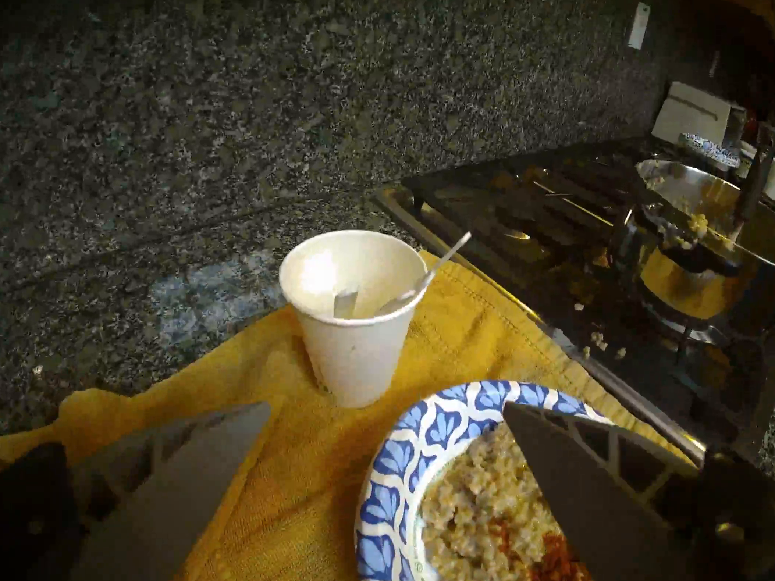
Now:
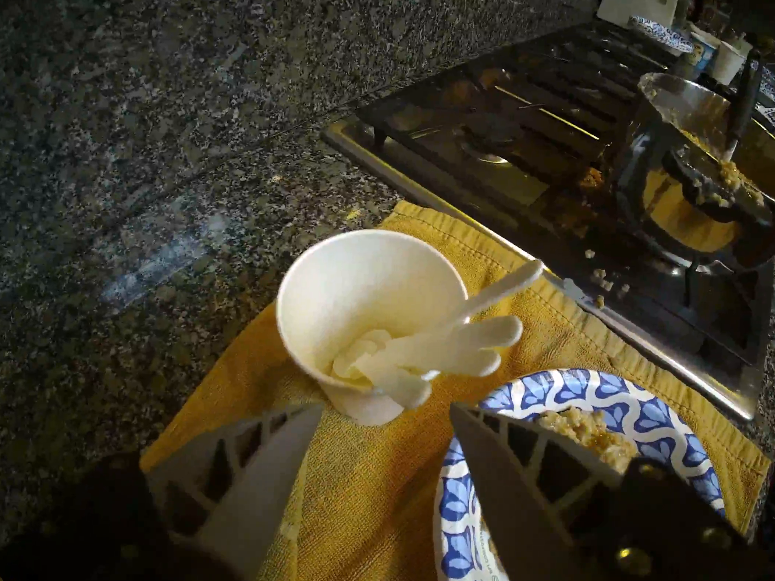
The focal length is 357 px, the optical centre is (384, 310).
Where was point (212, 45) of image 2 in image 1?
[297, 110]
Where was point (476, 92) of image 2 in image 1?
[514, 183]
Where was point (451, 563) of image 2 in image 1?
[369, 509]
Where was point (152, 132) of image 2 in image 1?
[238, 166]
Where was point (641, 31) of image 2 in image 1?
[689, 147]
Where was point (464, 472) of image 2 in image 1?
[405, 438]
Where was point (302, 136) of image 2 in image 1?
[357, 196]
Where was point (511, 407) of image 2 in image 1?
[465, 402]
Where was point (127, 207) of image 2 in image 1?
[204, 219]
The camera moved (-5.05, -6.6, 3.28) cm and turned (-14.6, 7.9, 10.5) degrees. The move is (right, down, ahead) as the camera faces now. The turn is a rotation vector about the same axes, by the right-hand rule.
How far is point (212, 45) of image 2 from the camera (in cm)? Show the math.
Same point in image 1: (297, 110)
Lens distortion: too large to triangulate
Estimated depth ≈ 29.3 cm
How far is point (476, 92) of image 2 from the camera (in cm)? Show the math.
Same point in image 1: (514, 183)
Lens distortion: too large to triangulate
Estimated depth ≈ 45.2 cm
